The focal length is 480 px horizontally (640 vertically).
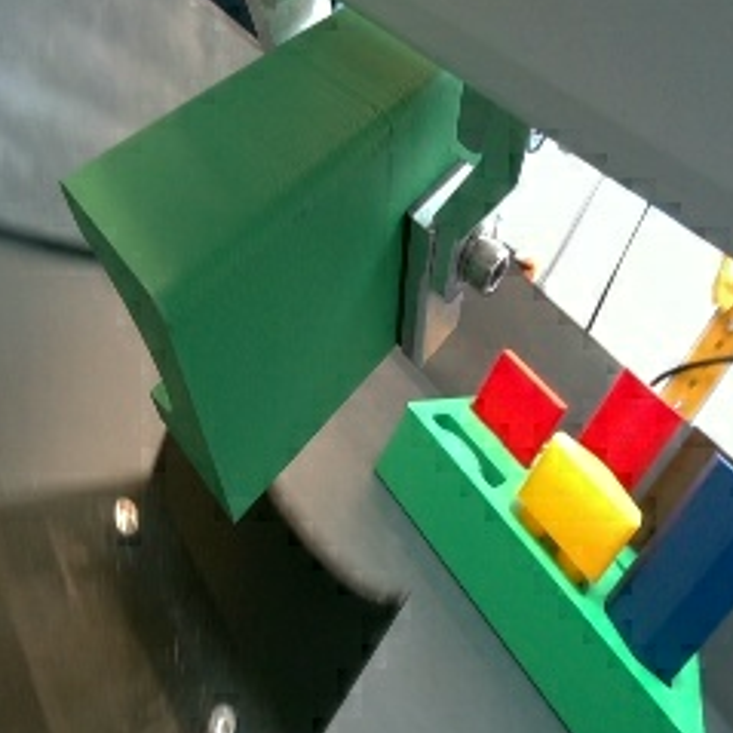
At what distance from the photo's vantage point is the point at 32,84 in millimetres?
308

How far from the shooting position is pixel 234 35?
48.1cm

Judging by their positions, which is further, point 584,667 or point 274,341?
point 584,667

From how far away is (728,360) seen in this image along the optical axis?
1.674 feet

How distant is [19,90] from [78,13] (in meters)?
0.07

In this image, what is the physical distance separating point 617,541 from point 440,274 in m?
0.24

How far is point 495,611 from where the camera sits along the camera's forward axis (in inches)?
12.61

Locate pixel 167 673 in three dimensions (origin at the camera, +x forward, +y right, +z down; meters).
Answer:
(0.166, -0.071, 0.082)

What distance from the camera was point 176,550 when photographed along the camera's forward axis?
0.20 meters

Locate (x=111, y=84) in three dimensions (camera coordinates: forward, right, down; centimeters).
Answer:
(35.7, -19.4, -16.1)

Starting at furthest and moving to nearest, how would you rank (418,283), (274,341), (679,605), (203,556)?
(679,605) > (203,556) > (418,283) > (274,341)

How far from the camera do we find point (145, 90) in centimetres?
38.3

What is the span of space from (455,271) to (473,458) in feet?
0.84

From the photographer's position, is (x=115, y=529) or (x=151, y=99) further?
(x=151, y=99)

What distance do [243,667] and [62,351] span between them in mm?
167

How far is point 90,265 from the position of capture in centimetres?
32.8

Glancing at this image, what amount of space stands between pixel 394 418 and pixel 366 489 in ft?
0.40

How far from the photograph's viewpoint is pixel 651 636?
0.29 metres

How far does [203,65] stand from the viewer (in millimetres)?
439

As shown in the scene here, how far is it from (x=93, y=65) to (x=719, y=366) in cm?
62.7

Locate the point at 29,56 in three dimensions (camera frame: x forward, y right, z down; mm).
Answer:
(308, -223, -154)

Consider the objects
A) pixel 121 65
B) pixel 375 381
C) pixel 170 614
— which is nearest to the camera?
pixel 170 614

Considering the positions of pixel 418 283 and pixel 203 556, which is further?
pixel 203 556
